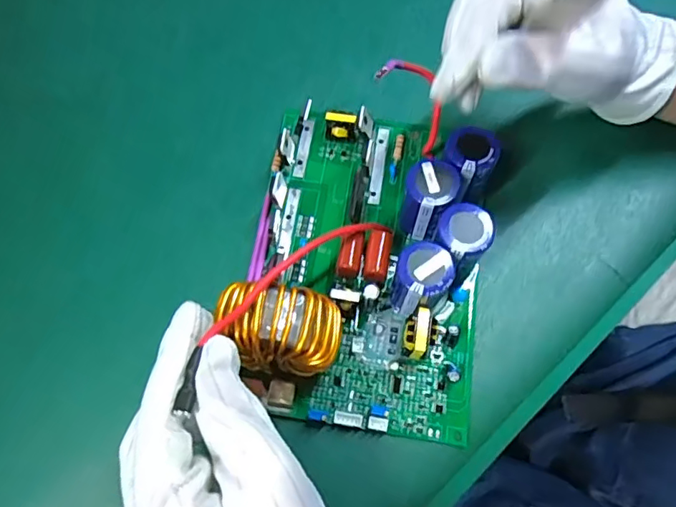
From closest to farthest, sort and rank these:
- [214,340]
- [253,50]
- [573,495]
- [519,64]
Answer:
[214,340] < [519,64] < [253,50] < [573,495]

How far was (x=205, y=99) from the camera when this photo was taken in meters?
0.364

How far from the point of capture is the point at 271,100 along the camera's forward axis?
36.6cm

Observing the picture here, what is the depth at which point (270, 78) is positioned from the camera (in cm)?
37.1

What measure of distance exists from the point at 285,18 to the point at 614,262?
28.2 centimetres

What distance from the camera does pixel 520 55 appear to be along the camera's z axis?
235mm

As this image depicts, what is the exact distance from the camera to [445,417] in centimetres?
29.1

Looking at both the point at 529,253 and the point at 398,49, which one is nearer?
the point at 529,253

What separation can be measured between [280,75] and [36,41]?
187 millimetres

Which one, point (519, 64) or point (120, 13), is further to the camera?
point (120, 13)

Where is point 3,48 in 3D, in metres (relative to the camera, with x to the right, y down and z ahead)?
(-0.250, -0.154, 0.394)

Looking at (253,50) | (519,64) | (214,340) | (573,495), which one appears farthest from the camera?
(573,495)

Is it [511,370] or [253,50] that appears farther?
[253,50]

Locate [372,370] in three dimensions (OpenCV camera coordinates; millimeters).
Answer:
(20, 67, 300)

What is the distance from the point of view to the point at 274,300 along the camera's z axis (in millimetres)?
255

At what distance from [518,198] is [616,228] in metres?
0.062

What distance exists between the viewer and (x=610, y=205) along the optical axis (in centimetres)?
34.0

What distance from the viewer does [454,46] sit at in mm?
245

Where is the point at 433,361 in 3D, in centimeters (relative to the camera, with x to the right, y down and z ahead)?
(5.5, 6.2, 30.1)

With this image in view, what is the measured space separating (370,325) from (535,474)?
0.917 feet

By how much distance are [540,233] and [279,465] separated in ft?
0.726

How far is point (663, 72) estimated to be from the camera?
283mm

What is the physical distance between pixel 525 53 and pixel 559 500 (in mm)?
375
